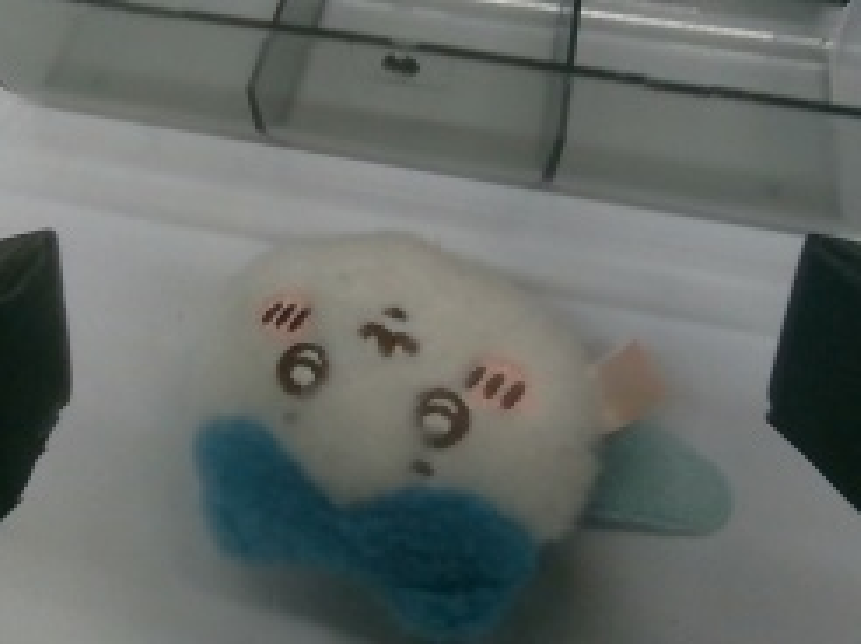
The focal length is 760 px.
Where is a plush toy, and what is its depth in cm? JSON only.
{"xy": [411, 453], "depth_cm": 10.8}
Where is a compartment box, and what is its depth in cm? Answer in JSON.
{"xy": [628, 5], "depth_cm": 17.8}
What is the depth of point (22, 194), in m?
0.169
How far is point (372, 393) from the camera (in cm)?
11.0
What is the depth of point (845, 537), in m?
0.128
